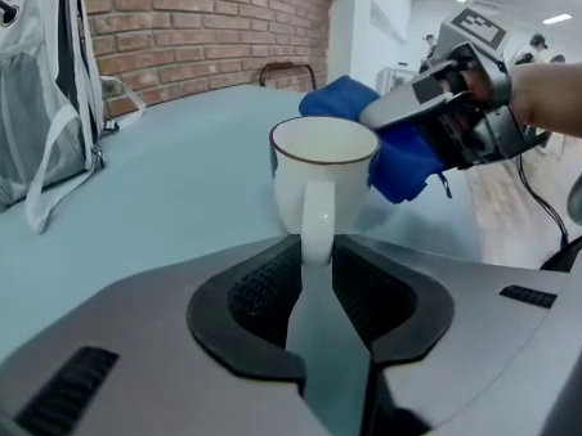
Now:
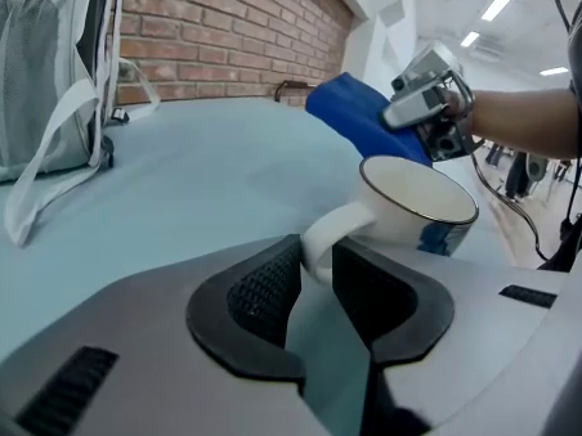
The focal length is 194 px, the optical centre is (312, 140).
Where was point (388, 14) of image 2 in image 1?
out of view
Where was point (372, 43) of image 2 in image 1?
[356, 9]
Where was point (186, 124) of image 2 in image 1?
[168, 122]
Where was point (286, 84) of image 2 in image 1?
[270, 67]
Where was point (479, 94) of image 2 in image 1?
moved
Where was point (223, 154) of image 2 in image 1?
[194, 143]
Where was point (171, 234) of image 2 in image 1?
[142, 208]
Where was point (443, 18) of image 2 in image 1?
out of view
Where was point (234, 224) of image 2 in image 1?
[189, 196]
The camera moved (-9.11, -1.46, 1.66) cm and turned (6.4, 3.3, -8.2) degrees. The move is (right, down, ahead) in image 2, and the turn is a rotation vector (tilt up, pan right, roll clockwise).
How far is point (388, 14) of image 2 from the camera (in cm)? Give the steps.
Match in image 1: out of view, so can't triangulate
Depth ≈ 138.6 cm
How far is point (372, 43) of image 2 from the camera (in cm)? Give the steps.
Match in image 1: (356, 9)
Lens distortion: too large to triangulate
Depth ≈ 140.8 cm
